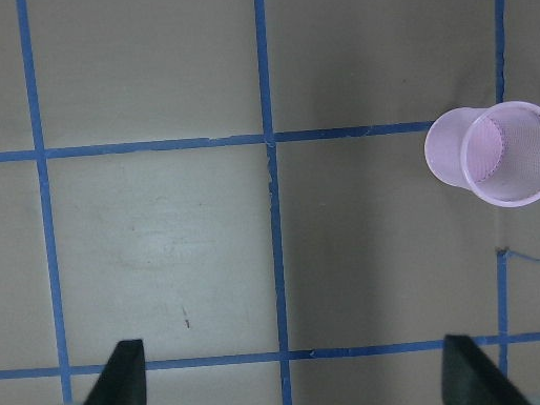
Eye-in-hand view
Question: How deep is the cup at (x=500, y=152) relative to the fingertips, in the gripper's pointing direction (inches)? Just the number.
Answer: 14.1

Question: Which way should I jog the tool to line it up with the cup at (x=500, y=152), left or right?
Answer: right

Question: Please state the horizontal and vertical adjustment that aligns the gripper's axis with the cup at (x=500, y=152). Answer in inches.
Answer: right by 9.6, up by 1.5

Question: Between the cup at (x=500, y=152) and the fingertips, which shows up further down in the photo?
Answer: the fingertips

